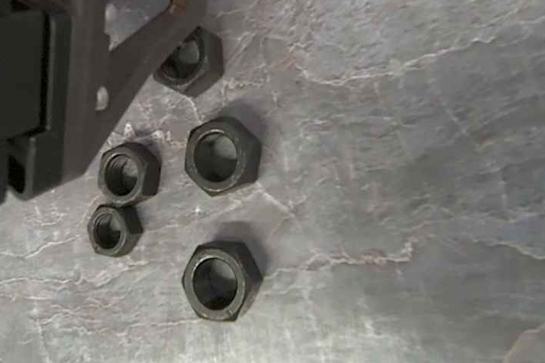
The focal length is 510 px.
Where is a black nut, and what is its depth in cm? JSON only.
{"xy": [223, 275], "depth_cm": 18.2}
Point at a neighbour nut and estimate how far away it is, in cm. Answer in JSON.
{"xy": [192, 69], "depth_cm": 18.5}
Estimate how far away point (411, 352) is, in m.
0.159
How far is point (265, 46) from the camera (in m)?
0.182
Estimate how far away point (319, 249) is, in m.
0.171
